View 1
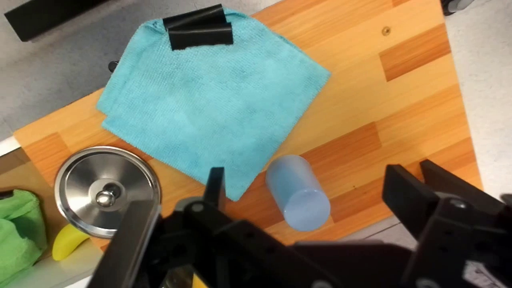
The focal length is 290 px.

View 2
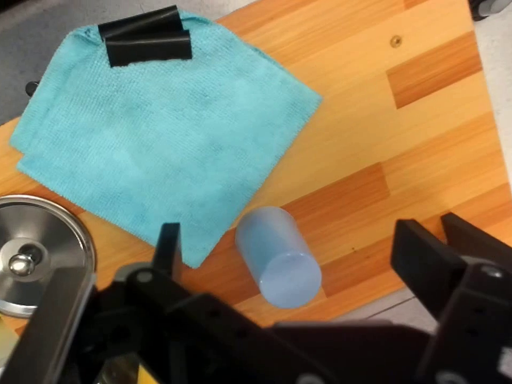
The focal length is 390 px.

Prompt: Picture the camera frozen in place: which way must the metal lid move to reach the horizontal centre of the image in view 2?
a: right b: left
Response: a: right

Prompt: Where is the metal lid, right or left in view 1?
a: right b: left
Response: b: left

